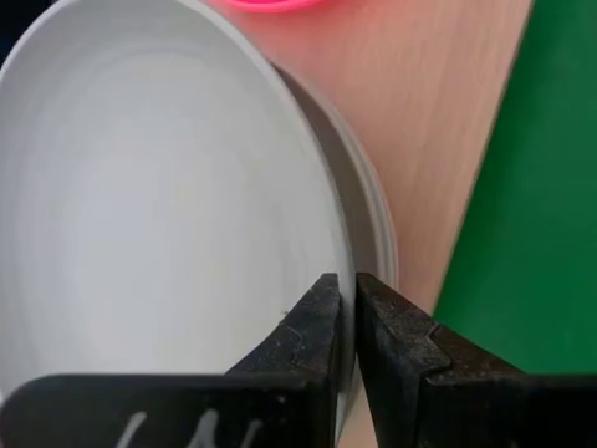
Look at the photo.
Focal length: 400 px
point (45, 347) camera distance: 7.1 in
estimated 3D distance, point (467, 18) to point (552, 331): 8.6 in
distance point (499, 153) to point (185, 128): 9.3 in
